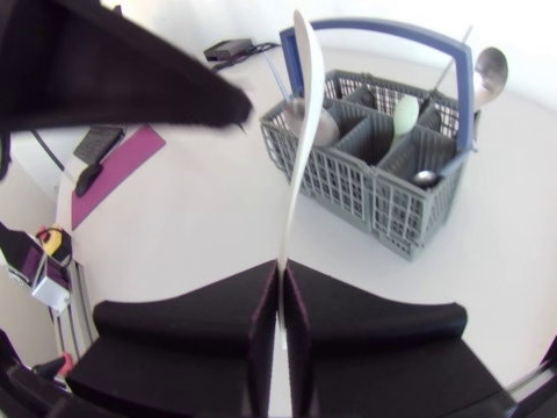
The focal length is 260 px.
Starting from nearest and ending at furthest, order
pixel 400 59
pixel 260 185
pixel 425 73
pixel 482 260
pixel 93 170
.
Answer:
pixel 482 260 < pixel 260 185 < pixel 425 73 < pixel 400 59 < pixel 93 170

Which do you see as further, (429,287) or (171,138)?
(171,138)

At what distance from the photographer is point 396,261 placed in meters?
0.267

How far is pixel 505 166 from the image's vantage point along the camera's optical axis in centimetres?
28.0

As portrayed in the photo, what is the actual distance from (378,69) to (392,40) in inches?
4.30

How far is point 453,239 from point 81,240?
701 mm

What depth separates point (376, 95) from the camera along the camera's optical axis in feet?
1.024

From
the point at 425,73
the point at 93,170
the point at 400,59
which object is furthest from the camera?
the point at 93,170

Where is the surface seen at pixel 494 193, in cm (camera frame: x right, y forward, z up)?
(28.9, 26.5, 1.7)

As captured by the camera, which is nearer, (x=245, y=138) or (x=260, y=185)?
(x=260, y=185)

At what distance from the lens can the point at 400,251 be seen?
259mm

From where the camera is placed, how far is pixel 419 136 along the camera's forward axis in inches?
8.71

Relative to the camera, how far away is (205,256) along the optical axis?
1.165 feet

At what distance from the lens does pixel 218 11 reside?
3.064 ft

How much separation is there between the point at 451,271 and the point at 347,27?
26.7 centimetres

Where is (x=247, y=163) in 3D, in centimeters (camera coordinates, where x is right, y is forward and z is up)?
(-5.4, 45.6, 8.0)

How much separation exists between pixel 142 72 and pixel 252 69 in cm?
81.7

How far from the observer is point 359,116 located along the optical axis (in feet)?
0.885

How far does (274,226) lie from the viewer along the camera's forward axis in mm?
351

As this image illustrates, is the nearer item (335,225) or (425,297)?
(425,297)

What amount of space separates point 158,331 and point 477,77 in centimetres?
31.5

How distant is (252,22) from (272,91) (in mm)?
514

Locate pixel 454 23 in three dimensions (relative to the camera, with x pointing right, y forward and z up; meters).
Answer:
(0.387, 0.373, 0.402)
